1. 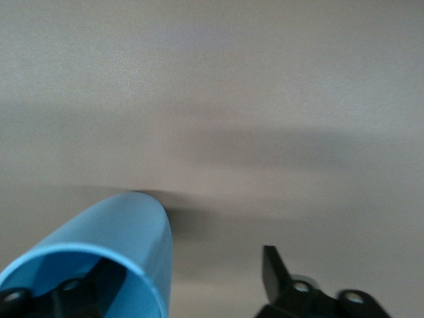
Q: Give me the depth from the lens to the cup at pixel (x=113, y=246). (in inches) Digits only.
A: 4.4
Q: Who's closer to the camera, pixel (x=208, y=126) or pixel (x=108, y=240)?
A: pixel (x=108, y=240)
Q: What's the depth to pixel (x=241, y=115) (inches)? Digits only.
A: 7.9
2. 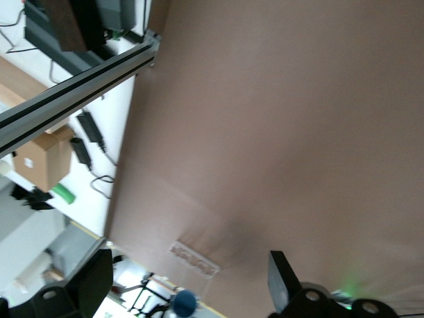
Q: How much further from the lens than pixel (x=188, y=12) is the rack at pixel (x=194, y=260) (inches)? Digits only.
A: 26.0
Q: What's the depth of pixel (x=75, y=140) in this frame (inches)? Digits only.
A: 39.6
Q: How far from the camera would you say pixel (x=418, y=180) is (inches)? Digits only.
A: 23.7
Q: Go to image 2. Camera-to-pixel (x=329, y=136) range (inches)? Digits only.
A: 24.5
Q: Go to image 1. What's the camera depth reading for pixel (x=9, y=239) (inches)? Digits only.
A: 8.3
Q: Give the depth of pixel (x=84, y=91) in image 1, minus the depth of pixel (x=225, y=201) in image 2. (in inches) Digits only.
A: -28.3
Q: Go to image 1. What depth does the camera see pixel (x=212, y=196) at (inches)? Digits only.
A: 8.3
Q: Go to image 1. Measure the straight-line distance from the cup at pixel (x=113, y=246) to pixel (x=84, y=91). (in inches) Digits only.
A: 5.1
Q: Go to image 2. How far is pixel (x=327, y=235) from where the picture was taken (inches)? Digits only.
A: 32.2
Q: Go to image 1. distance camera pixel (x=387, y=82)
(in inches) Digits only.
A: 7.9
